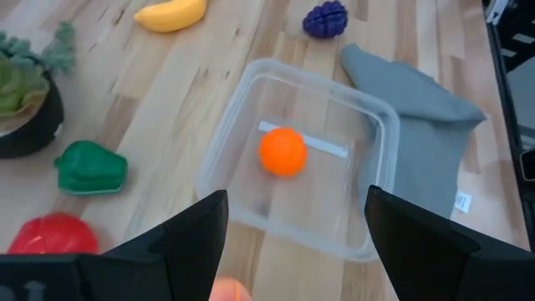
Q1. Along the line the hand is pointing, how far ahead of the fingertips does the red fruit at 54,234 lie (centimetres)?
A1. 7.4

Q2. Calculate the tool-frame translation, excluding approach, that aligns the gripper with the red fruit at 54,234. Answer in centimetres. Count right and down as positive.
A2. -17.4, 7.2

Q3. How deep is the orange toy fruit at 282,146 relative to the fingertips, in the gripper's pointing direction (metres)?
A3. 0.168

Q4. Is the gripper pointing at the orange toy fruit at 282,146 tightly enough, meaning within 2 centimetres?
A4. no

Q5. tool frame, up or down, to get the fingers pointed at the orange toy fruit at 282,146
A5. down

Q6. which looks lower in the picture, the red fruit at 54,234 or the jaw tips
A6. the red fruit at 54,234

